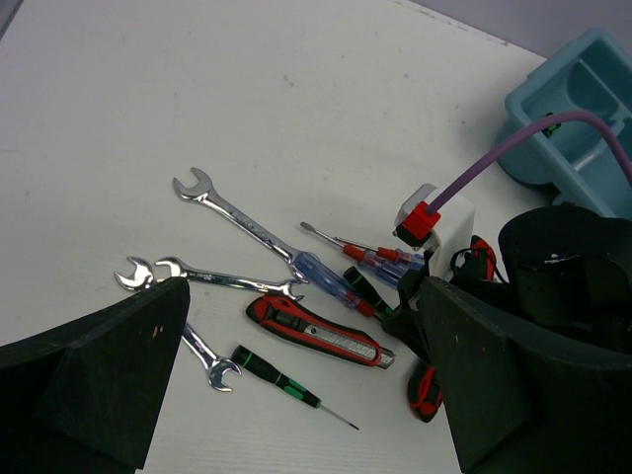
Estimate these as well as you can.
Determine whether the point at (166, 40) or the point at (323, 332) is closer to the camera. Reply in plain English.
Between the point at (166, 40) and the point at (323, 332), the one more in the foreground is the point at (323, 332).
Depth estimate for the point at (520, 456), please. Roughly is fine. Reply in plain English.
The point at (520, 456) sits 8 centimetres from the camera.
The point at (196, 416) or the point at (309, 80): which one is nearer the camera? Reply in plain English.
Comparing the point at (196, 416) and the point at (309, 80), the smaller distance from the camera belongs to the point at (196, 416).
